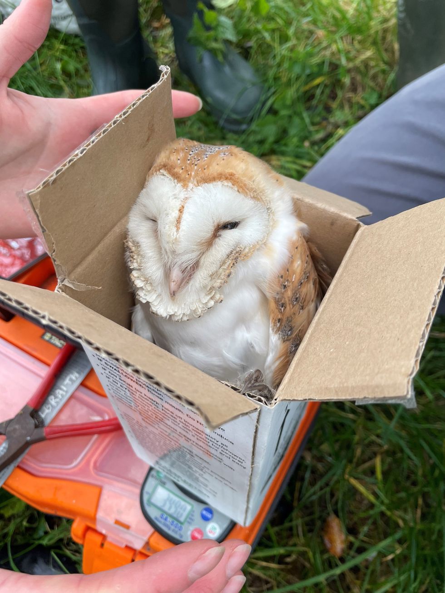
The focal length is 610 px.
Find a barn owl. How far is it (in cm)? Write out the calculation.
Position in the image: (222, 265)
Endpoints: (183, 139), (268, 393)
Span in the image = √((268 − 183)² + (393 − 139)²) = 268 px
True span ≈ 15.0 cm
Depth = focal length × true span / span in the image = 610 × 15.0 / 268 = 34.1 cm
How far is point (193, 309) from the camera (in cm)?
33.7
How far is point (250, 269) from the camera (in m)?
0.338
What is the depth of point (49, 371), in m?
0.420
